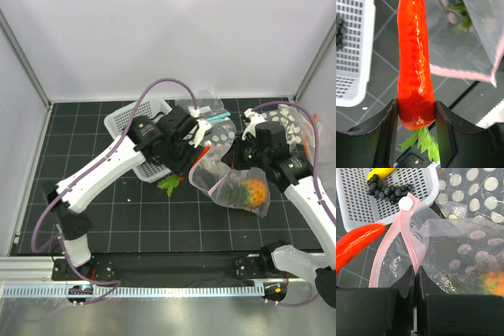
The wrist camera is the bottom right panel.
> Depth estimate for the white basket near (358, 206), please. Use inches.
15.6in
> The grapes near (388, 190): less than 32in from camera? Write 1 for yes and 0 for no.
1
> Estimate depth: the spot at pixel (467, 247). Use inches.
11.5in
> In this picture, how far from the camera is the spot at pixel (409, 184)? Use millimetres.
377mm
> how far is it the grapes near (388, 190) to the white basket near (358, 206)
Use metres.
0.104m
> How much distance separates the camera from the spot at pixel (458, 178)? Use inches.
13.6in
